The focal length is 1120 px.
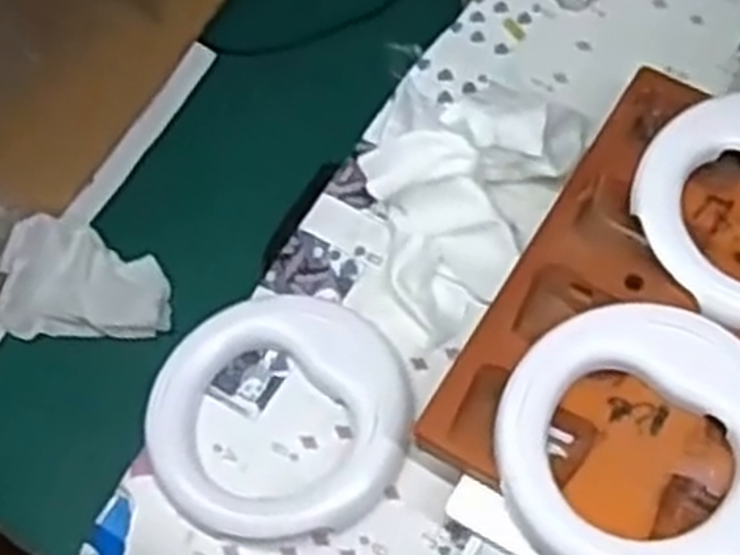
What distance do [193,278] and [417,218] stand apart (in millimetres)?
257

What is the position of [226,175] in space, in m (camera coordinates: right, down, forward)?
(-0.109, -0.078, 0.865)

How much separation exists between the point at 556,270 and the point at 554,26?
0.207 metres

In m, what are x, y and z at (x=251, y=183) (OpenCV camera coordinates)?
(-0.089, -0.071, 0.862)

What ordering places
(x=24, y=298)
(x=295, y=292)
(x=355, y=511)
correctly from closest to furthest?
1. (x=355, y=511)
2. (x=295, y=292)
3. (x=24, y=298)

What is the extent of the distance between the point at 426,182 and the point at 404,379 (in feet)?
0.361

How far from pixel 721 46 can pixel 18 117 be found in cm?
52.3

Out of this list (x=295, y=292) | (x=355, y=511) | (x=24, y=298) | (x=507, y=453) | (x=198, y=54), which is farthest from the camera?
(x=198, y=54)

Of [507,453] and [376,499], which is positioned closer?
[507,453]

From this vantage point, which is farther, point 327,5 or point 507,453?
point 327,5

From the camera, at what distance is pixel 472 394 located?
1.733 feet

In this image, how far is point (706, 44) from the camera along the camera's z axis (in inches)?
26.59

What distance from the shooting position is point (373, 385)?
578 millimetres

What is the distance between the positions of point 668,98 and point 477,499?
238mm

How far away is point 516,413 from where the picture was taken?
0.511 metres

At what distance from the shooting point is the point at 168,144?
0.883 metres

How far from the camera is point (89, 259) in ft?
2.683

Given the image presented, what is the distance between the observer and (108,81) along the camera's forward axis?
89.1cm

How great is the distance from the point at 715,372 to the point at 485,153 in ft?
0.579

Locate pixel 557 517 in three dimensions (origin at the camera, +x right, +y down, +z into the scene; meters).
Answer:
(0.084, 0.108, 0.499)

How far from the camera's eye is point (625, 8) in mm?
689

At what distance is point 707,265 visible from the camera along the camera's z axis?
1.755ft

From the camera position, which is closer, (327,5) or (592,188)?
(592,188)
